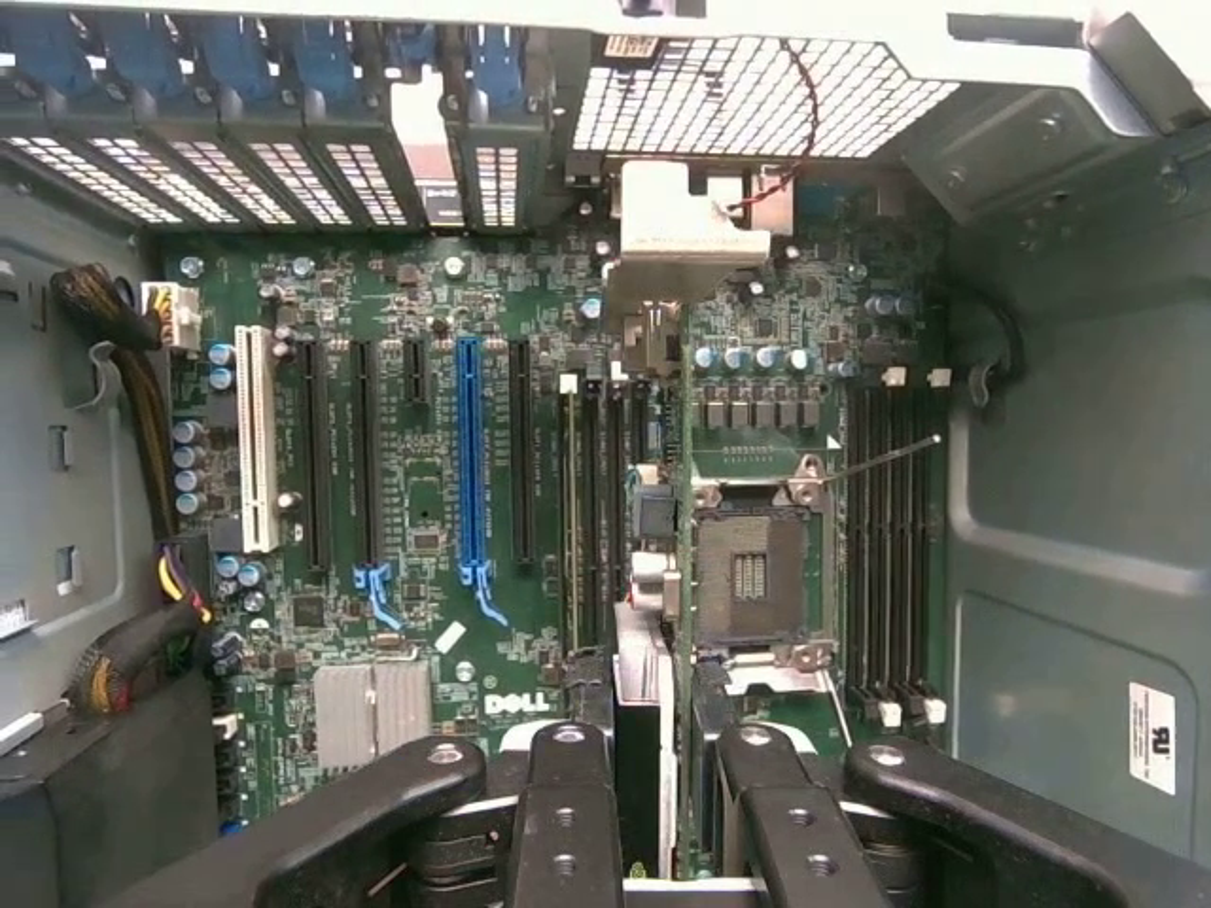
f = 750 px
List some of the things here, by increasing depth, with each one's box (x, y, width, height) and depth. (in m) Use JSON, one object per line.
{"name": "black cable bundle", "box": [51, 265, 161, 448], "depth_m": 0.224}
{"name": "green motherboard", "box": [165, 201, 779, 620], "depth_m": 0.293}

